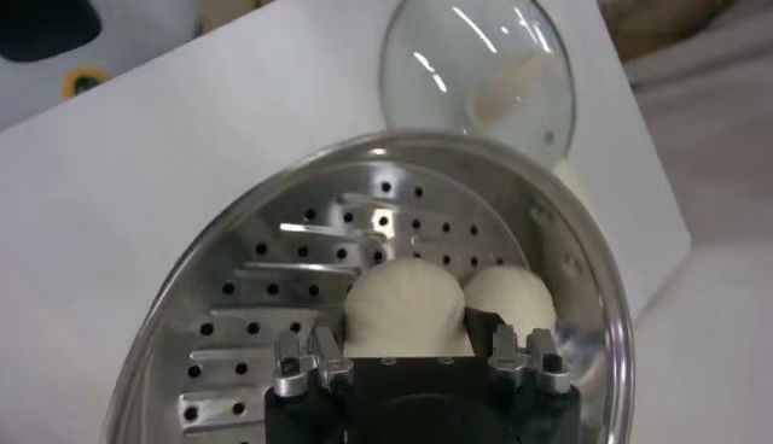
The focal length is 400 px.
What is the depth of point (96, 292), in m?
0.322
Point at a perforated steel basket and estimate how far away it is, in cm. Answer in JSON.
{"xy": [447, 199], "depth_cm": 28.6}
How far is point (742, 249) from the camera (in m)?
0.611
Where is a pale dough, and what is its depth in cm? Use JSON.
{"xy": [505, 290], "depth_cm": 27.3}
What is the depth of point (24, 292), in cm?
30.3
